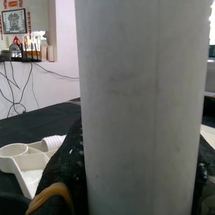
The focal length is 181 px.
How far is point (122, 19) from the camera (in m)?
0.051
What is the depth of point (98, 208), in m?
0.059
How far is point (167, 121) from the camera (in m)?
0.056
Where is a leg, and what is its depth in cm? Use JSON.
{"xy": [143, 102], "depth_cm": 5.5}
